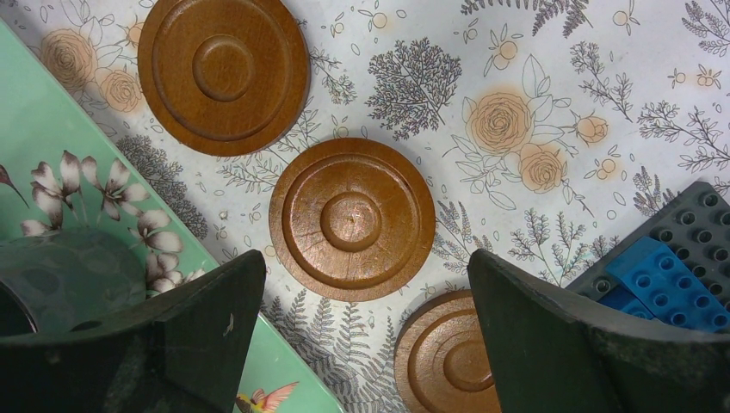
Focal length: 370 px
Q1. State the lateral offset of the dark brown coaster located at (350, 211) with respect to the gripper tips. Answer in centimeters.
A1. 1.1 centimeters left

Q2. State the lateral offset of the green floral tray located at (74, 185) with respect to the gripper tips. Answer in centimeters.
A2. 20.6 centimeters left

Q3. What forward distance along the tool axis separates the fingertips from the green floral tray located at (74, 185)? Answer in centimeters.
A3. 9.8 centimeters

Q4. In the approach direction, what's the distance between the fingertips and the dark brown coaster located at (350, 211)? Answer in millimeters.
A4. 77 millimeters

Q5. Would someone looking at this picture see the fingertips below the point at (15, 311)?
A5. no

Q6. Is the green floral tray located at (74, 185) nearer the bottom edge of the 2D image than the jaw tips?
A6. no

